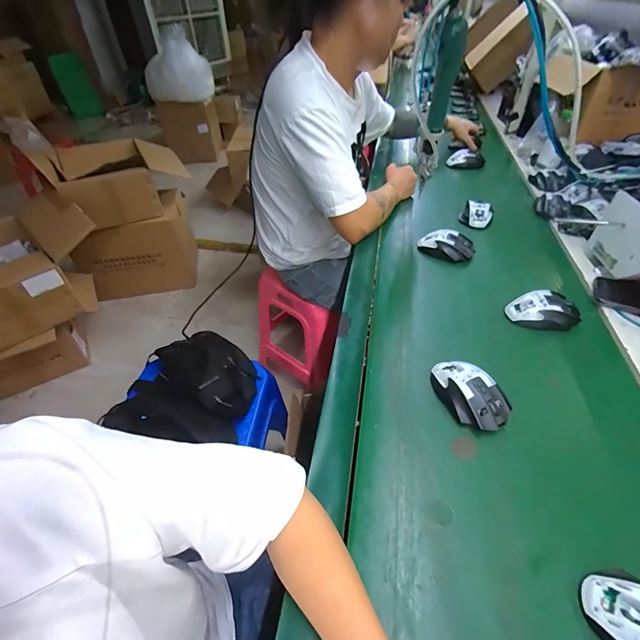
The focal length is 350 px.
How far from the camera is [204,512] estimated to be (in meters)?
0.261

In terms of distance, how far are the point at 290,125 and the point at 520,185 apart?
0.840 meters

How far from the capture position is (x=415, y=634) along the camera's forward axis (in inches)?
12.64

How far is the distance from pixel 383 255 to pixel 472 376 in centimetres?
38.4

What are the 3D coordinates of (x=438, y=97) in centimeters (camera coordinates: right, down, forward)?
(22.7, -42.8, 66.8)

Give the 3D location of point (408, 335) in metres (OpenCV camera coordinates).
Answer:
(0.155, 0.026, 0.608)

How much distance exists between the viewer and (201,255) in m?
2.392

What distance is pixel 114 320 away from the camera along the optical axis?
1.803 meters

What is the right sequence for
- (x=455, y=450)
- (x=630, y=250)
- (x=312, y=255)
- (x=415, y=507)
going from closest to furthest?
(x=415, y=507), (x=455, y=450), (x=630, y=250), (x=312, y=255)

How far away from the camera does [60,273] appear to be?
1.251 meters

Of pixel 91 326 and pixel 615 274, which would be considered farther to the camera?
pixel 91 326

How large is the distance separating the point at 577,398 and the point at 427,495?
320mm

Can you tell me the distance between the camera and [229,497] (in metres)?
0.293

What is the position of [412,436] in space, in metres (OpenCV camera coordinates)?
(0.123, 0.154, 0.458)

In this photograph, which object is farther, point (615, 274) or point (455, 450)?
point (615, 274)

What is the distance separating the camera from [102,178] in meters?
1.656

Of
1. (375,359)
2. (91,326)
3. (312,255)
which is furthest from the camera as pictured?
(91,326)

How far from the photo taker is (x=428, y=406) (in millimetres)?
488

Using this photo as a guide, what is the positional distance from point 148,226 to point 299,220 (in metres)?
1.178

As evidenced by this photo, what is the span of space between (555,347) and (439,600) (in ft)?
1.468

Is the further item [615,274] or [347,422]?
[615,274]

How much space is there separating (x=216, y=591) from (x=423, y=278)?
0.640 metres

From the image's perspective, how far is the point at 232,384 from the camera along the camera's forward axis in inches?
27.83
